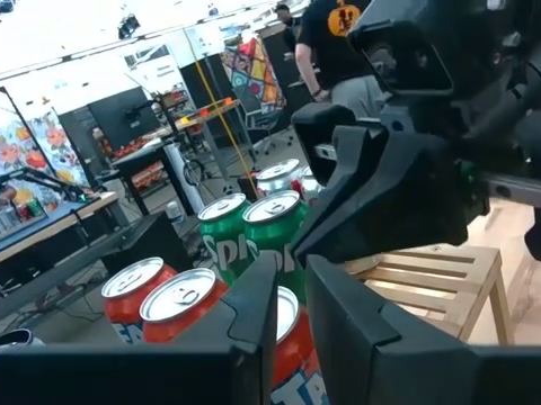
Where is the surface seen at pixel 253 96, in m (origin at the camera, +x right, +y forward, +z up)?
(-0.258, 5.244, 1.525)

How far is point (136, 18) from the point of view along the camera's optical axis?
4.606 metres

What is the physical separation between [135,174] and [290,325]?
3422 millimetres

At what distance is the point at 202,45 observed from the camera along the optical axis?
5049 mm

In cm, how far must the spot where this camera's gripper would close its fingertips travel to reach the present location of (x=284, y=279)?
21.1

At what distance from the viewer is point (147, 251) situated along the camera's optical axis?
7.800 ft

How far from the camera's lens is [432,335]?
0.061 m

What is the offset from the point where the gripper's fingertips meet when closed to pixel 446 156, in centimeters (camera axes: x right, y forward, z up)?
(6.7, 4.4, 3.9)

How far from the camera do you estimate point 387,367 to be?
0.055m

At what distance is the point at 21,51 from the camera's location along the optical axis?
3.723 metres

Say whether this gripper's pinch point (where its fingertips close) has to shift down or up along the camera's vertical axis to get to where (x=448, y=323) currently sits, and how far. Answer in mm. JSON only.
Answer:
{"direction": "down", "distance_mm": 77}

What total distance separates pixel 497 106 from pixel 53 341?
10.101ft

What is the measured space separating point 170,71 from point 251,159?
1.641 meters

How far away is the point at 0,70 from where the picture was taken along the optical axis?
3549 mm

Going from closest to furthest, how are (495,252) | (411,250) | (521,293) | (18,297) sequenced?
(495,252), (411,250), (521,293), (18,297)

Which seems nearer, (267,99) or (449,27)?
(449,27)

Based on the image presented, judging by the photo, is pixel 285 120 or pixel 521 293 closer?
pixel 521 293

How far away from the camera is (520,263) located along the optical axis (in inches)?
22.03

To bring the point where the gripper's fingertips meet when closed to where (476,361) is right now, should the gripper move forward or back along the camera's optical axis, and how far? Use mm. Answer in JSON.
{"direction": "back", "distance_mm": 73}

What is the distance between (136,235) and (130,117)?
125.8cm

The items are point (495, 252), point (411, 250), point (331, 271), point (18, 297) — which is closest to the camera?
point (331, 271)

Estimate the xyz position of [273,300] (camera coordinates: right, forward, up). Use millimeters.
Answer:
(0, 79, -21)

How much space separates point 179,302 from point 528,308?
1.557 ft

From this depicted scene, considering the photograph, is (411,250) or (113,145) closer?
(411,250)

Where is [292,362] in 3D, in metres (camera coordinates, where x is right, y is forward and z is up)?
(0.010, 0.173, -0.077)

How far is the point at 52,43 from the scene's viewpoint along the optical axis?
3.980 metres

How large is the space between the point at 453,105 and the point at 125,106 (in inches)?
131.82
